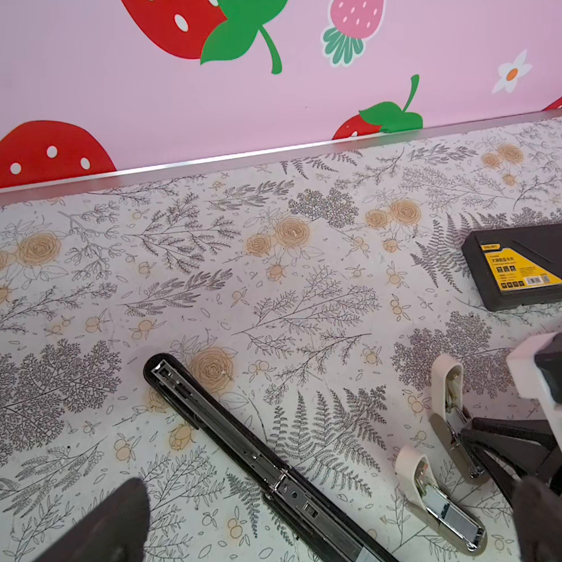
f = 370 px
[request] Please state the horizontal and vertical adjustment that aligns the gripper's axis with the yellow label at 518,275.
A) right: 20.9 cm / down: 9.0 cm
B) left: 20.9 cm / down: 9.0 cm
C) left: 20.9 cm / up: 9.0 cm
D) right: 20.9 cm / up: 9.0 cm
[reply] A
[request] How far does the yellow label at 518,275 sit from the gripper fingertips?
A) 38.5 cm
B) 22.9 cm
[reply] A
